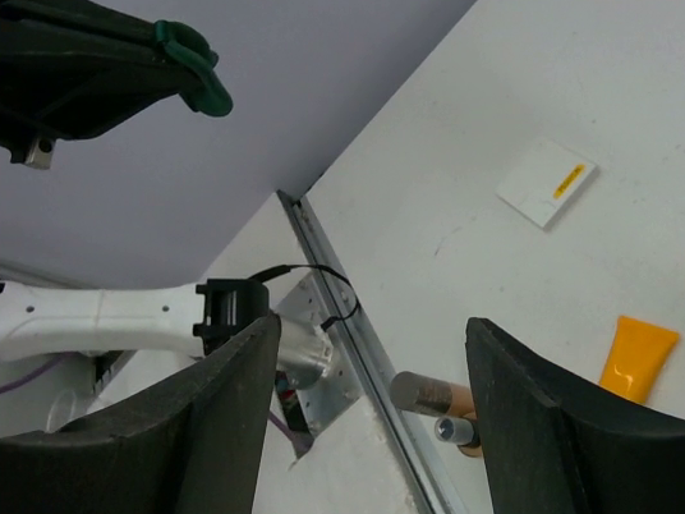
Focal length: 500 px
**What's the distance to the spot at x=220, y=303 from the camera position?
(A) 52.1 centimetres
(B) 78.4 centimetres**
(A)

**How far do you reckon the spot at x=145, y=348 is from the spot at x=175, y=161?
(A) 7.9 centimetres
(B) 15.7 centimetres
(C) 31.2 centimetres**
(C)

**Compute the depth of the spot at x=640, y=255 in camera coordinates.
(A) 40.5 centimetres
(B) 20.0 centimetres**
(A)

